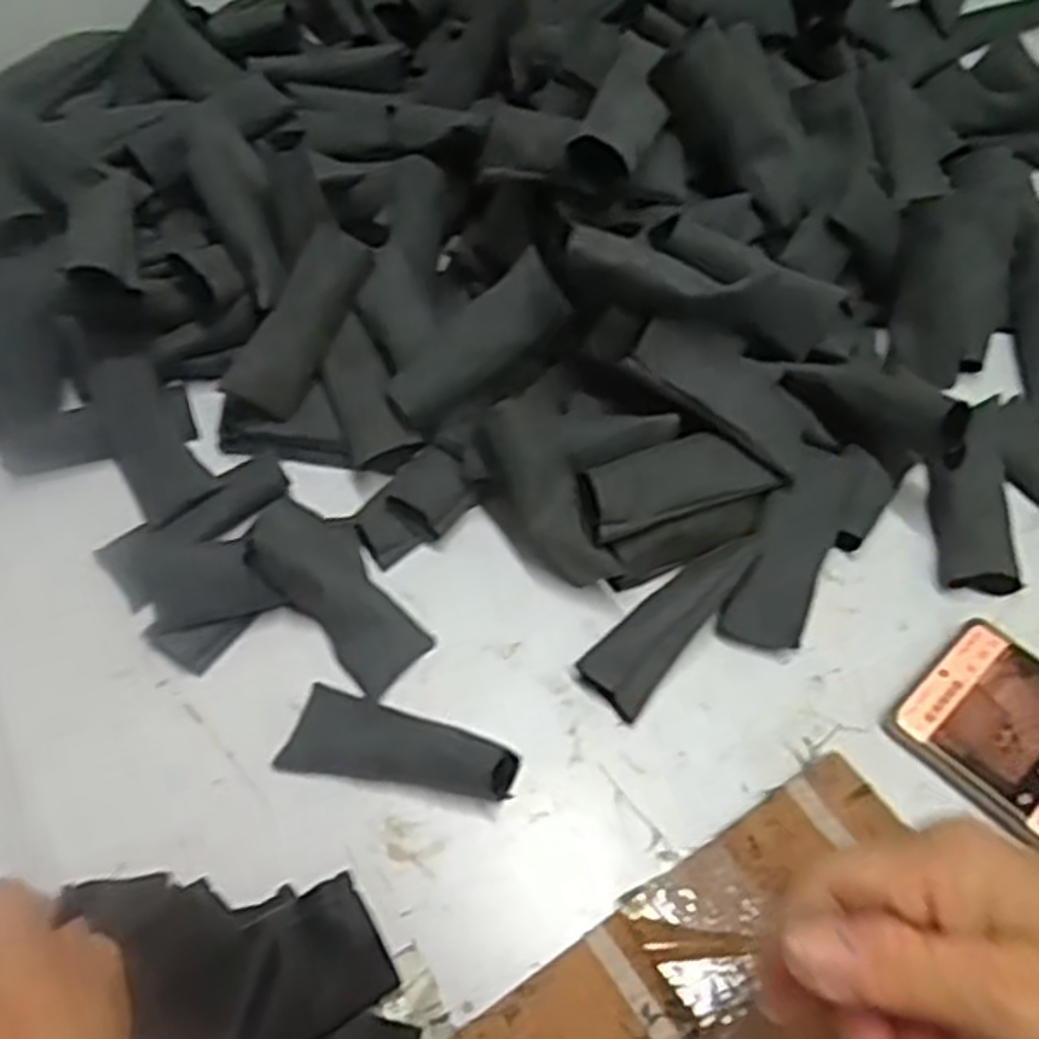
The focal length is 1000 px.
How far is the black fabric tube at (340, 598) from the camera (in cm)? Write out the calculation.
Edges: (265, 509), (407, 669)
True size ≈ 10.6 cm
Size in the image = sqrt((407 - 265)^2 + (669 - 509)^2) = 214 px
Depth = focal length * true size / size in the image = 1000 * 10.6 / 214 = 49.5 cm
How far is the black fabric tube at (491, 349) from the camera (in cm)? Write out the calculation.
Edges: (401, 417), (553, 279)
True size ≈ 10.9 cm
Size in the image = sqrt((553 - 401)^2 + (417 - 279)^2) = 205 px
Depth = focal length * true size / size in the image = 1000 * 10.9 / 205 = 53.2 cm
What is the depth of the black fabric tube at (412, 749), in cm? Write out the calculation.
Edges: (295, 727), (520, 760)
True size ≈ 10.3 cm
Size in the image = sqrt((520 - 295)^2 + (760 - 727)^2) = 227 px
Depth = focal length * true size / size in the image = 1000 * 10.3 / 227 = 45.4 cm
